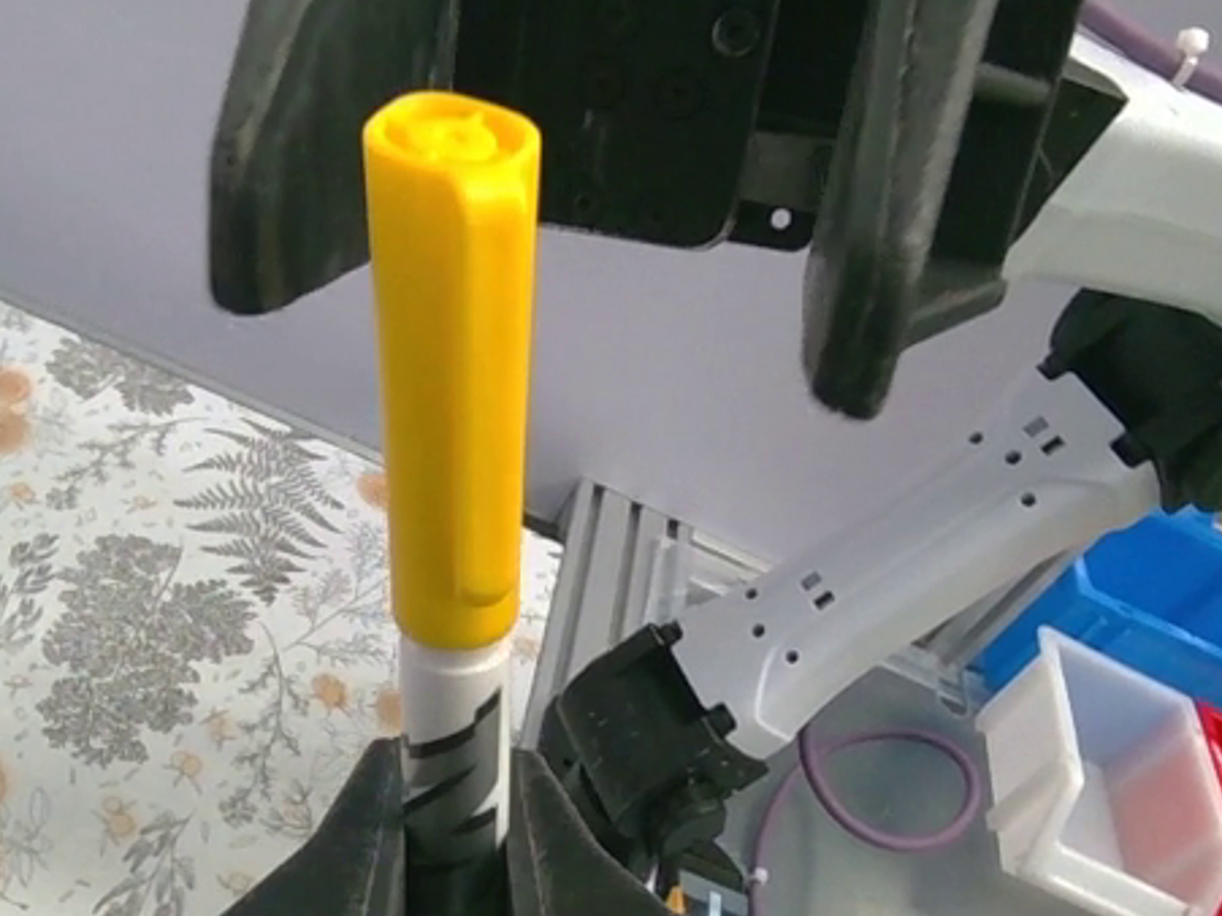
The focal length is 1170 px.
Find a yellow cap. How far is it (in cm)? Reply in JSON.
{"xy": [448, 144], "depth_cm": 7.8}
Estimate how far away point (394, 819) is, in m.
0.114
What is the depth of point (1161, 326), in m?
0.430
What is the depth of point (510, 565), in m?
0.098
